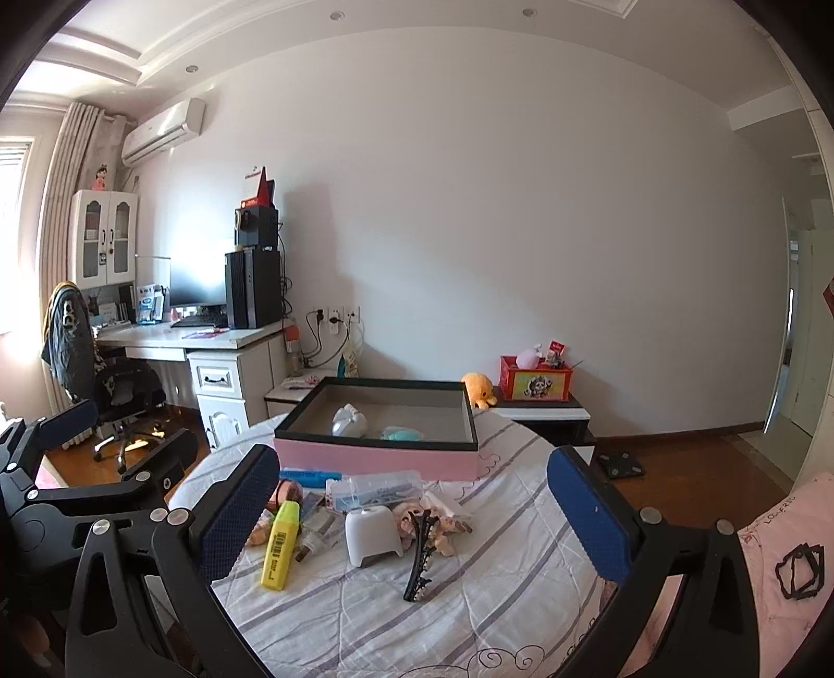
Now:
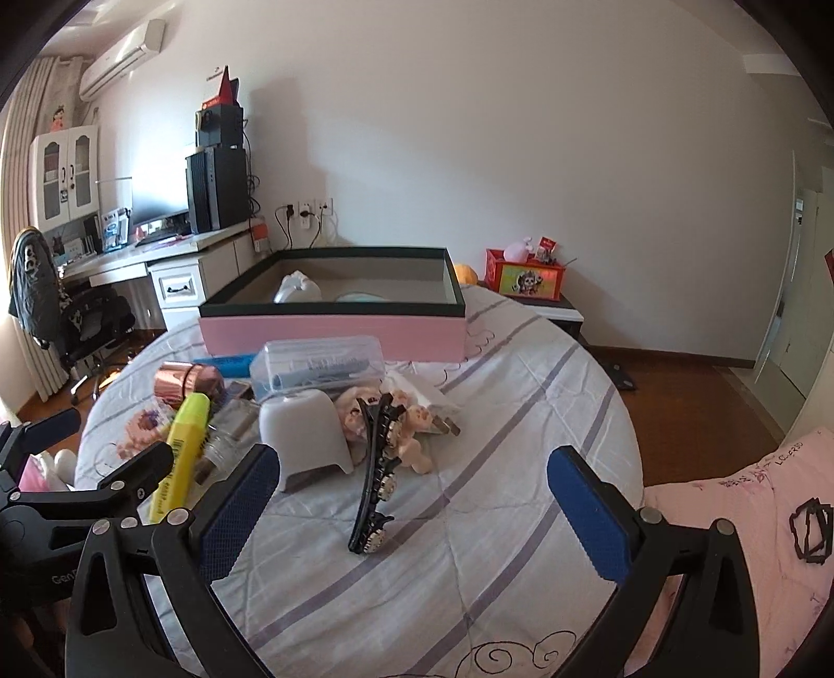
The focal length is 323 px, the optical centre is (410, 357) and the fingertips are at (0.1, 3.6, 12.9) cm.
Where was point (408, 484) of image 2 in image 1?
[440, 562]
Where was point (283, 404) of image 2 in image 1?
[362, 515]
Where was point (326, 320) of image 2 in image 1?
[377, 452]
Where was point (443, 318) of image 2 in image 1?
[462, 452]
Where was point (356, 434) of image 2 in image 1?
[407, 533]
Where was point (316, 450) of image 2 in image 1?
[381, 542]
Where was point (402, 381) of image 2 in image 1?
[434, 498]
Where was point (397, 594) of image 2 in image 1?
[433, 622]
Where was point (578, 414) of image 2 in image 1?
[556, 516]
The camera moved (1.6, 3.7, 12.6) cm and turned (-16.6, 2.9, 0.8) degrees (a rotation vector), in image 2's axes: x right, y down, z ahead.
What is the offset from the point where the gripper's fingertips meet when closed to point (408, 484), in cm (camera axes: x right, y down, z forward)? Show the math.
Match in image 1: (440, 562)
Lens distortion: too large to triangulate
Estimated depth ~ 18.5 cm
Right of the camera ~ -0.1 cm
Down from the camera ~ 7.8 cm
From the fingertips = (right, down, depth) - fingertips = (-0.1, 7.8, 18.5) - (0.1, 3.6, 12.9) = (-0.2, 4.2, 5.6) cm
Would closing now pinch that exact spot? no
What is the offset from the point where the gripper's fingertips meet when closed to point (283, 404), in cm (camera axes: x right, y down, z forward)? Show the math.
Match in image 1: (362, 515)
Lens distortion: small
Without the rotation = (362, 515) rotated by (16.6, -2.9, -0.8) degrees = (352, 412)
Parallax in x = 352 - 283 = 69 px
Pixels from centre = 352 - 410 = -58 px
Depth = (focal length * move right - pixels from centre * move ahead) / parallax = (323 * 1.6 - (-58) * 12.6) / 69 = (516.8 - (-730.8)) / 69 = 1247.6 / 69 = 18.1 cm
Right of the camera ~ -7.6 cm
Down from the camera ~ 2.8 cm
From the fingertips = (right, down, depth) - fingertips = (-7.6, 2.8, 18.1) - (0.1, 3.6, 12.9) = (-7.7, -0.8, 5.2) cm
Would closing now pinch that exact spot? no
